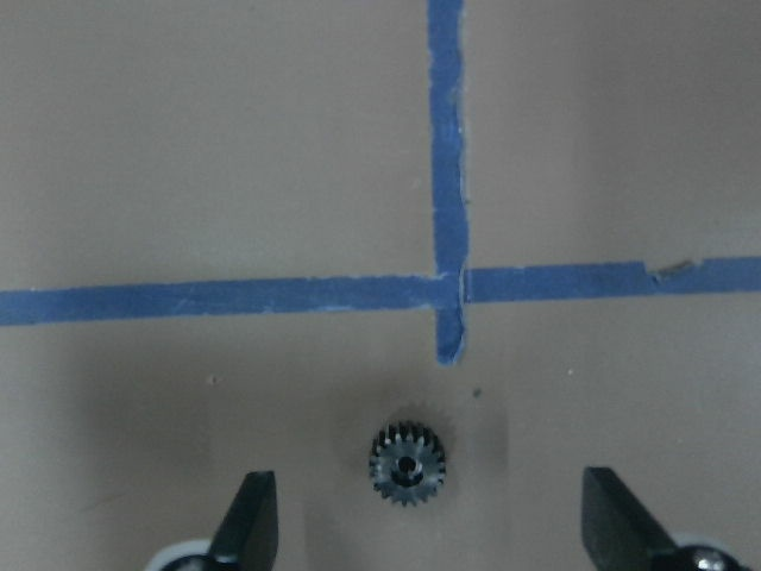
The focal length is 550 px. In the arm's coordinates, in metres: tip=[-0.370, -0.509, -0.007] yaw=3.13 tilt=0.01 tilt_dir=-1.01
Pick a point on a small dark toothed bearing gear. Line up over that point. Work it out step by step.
Small dark toothed bearing gear: at (406, 465)
Going straight down, the gripper lands at: (426, 485)
Offset right in the image ≈ -0.006 m
Offset up in the image ≈ 0.006 m
Image right, in the arm's axes = (cos(yaw), sin(yaw)) = (cos(3.13), sin(3.13)) = (-1.000, 0.012)
Image up, in the arm's axes = (-sin(yaw), cos(yaw)) = (-0.012, -1.000)
Move = offset right × image right + offset up × image up = -0.006 × (-1.000, 0.012) + 0.006 × (-0.012, -1.000) = (0.006, -0.006) m
Goal = tip + move = (-0.370, -0.509) + (0.006, -0.006) = (-0.364, -0.515) m
Distance to move = √(0.006² + (-0.006)²) = 0.008 m
Lined up already (within 0.02 m)? 0.008 < 0.02, so yes
